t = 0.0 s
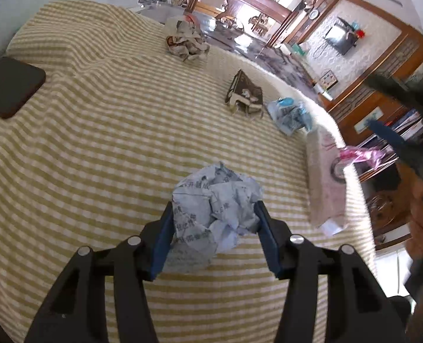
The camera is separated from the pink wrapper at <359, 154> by 10 inches.
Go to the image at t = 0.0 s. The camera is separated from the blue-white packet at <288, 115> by 11 inches.
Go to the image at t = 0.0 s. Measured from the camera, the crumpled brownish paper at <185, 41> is 9 inches away.
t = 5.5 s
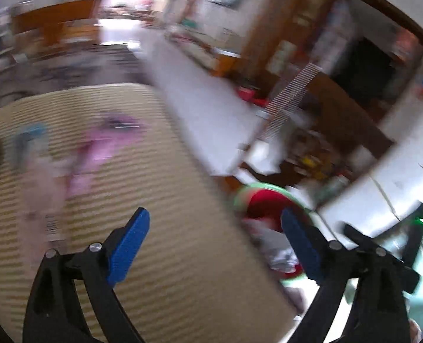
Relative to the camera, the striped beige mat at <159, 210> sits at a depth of 8 inches.
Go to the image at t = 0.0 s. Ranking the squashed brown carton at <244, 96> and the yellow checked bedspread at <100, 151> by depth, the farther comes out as the squashed brown carton.
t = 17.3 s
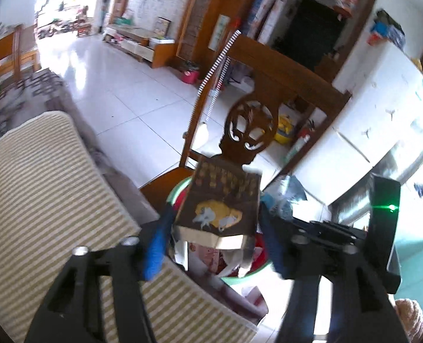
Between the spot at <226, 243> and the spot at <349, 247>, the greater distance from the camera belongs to the spot at <226, 243>.
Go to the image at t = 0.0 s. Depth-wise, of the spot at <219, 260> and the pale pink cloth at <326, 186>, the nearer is the spot at <219, 260>.
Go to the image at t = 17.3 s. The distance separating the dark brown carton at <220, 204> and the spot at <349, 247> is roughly 3 inches.
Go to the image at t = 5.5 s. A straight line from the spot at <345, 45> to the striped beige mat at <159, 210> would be 143 inches long.
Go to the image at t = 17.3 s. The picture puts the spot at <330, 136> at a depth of 45 inches.
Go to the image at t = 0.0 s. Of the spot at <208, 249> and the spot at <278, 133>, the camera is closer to the spot at <208, 249>.
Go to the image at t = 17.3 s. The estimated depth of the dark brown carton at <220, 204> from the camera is 4 inches.
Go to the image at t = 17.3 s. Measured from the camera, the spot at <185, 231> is 4 inches away.
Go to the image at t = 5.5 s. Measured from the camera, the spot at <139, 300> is 6 inches away.
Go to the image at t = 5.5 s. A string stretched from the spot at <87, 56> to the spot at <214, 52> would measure 90 inches.
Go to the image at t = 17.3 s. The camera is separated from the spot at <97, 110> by 53 inches.
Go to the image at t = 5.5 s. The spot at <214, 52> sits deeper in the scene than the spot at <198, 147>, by 31 inches.
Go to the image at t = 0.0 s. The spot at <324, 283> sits 7 inches from the camera.
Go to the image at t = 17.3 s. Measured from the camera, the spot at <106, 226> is 8 inches away.
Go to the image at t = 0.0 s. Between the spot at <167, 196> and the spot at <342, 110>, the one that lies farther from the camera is the spot at <342, 110>.
